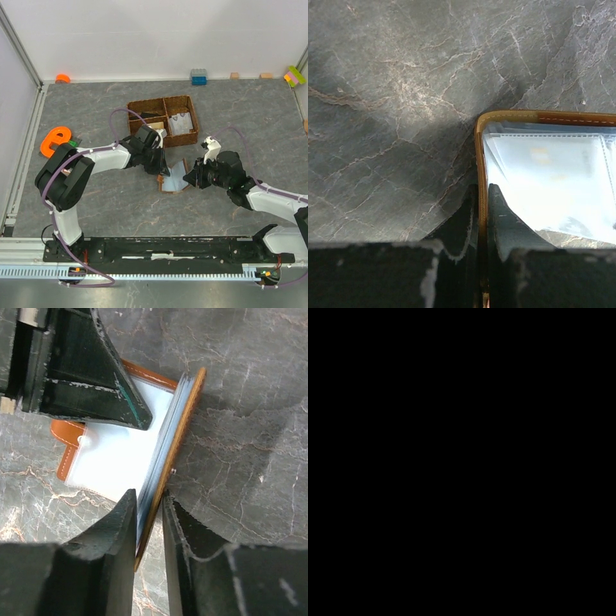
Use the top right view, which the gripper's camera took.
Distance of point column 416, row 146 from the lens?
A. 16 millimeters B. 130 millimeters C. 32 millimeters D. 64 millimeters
B.
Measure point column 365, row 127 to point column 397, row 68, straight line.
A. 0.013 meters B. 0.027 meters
B.
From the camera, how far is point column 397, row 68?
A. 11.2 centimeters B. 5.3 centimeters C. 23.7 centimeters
A.
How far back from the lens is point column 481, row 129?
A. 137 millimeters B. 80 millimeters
A.
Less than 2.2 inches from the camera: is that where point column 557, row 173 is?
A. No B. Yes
A.
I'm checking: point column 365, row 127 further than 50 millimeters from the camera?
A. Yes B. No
A.
